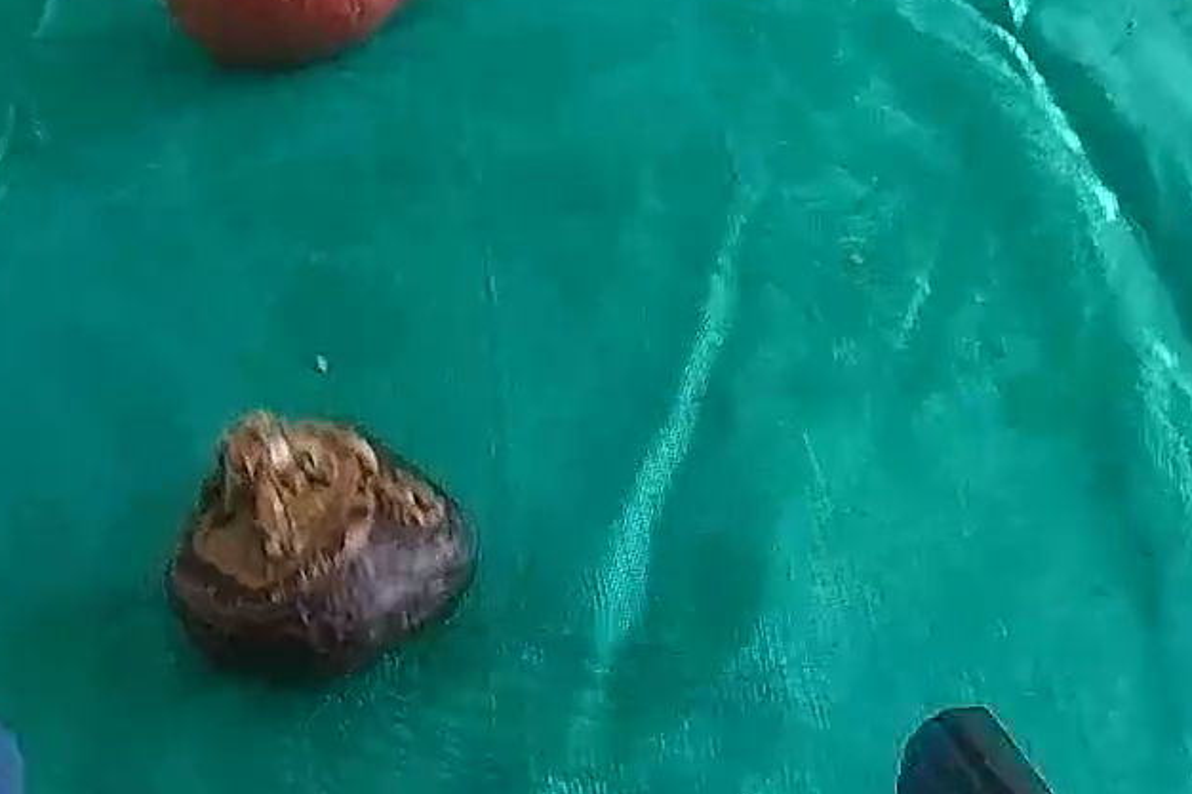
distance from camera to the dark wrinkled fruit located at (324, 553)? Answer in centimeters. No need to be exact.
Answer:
Roughly 15 cm.
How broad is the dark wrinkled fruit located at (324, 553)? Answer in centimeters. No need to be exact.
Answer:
It's about 4 cm across.
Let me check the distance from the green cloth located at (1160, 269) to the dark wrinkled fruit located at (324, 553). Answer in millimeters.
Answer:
It comes to 155 mm.
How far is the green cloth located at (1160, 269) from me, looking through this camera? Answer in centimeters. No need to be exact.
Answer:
It's roughly 18 cm from the lens.
